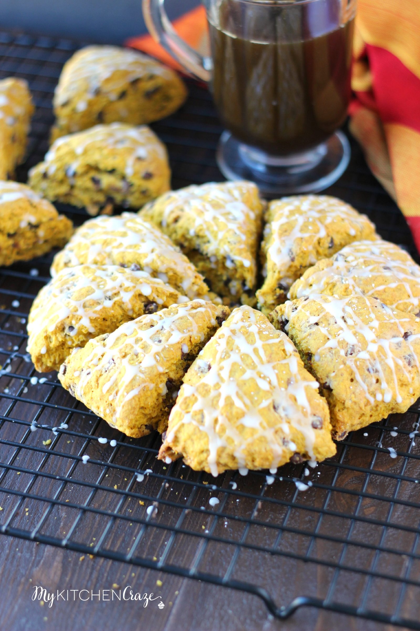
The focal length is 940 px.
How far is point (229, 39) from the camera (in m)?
0.456
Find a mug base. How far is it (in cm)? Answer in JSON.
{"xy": [284, 168], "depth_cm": 53.0}
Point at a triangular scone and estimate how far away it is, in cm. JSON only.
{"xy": [248, 402], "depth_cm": 38.4}
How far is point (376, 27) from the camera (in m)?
0.497
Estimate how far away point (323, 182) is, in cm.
52.8
